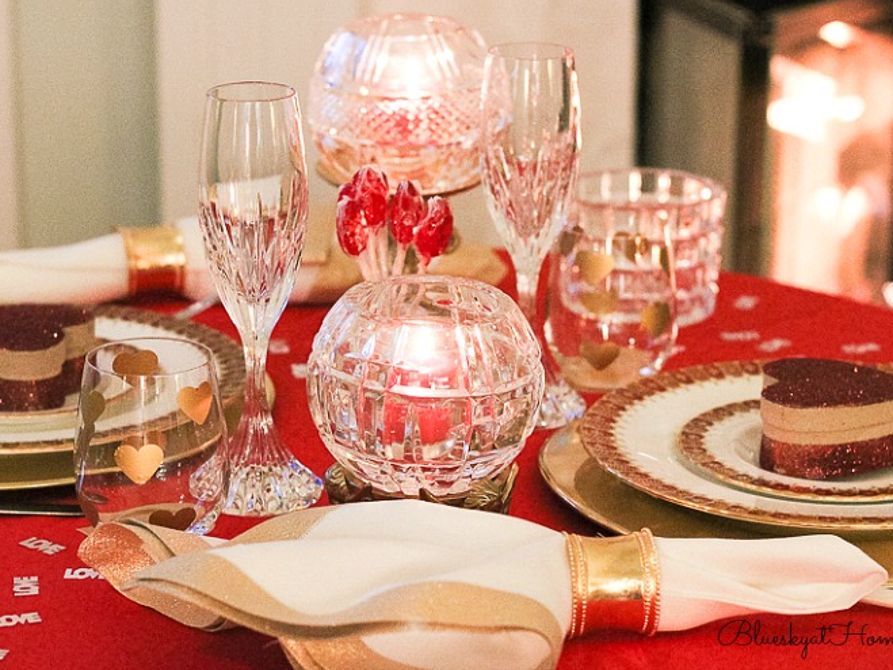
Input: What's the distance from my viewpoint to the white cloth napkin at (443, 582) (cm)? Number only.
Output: 100.8
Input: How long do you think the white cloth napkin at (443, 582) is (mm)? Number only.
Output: 370
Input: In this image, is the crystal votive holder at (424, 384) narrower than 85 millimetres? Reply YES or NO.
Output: NO
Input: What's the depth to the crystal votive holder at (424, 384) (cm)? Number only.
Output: 113.4
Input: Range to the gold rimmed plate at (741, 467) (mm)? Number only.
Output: 1221
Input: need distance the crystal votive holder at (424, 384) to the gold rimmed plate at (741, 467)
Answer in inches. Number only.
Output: 7.8
